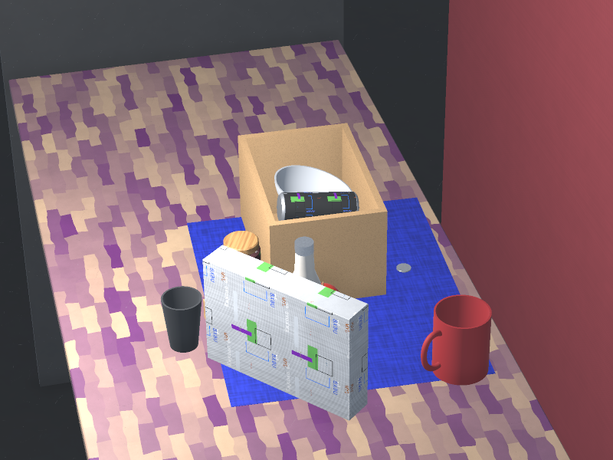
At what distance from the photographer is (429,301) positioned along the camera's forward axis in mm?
3054

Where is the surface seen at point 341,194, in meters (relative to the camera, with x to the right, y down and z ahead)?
(0.059, -0.061, 3.046)

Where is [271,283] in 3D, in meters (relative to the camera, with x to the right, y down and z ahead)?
(-0.054, 0.082, 2.765)

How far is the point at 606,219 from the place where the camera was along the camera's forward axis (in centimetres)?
313.8

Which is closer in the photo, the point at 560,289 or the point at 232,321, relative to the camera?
the point at 232,321

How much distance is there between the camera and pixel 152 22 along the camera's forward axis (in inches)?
146.95

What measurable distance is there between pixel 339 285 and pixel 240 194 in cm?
32.1

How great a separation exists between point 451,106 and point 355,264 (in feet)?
3.45

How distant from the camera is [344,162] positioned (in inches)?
127.31

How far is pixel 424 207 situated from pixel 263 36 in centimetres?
70.3

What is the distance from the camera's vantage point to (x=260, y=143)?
10.485 feet

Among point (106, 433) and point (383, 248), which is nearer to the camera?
point (106, 433)

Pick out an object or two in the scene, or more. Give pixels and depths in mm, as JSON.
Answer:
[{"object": "cup", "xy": [182, 317], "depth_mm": 2893}, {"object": "box", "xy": [286, 331], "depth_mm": 2781}]

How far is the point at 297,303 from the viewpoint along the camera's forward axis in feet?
8.97

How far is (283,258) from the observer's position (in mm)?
2987

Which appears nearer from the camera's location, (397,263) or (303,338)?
(303,338)

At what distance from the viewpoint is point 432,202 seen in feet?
15.80

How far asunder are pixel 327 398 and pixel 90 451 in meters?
0.38
